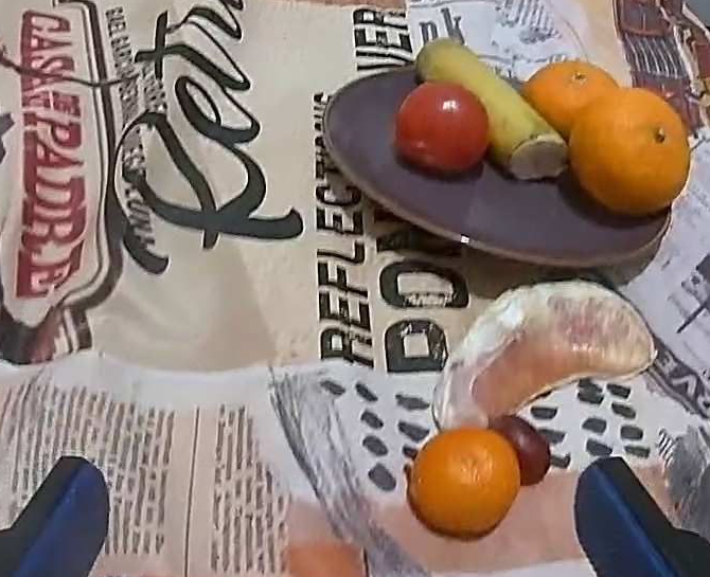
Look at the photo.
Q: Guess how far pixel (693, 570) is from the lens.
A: 7.5 centimeters
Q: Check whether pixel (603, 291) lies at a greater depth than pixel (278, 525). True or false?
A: true
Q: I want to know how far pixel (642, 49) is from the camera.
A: 46.6 centimeters
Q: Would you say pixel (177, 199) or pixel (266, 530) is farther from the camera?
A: pixel (177, 199)
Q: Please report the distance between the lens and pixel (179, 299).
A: 27.7 centimeters
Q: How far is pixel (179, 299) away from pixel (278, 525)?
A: 11.3 centimeters
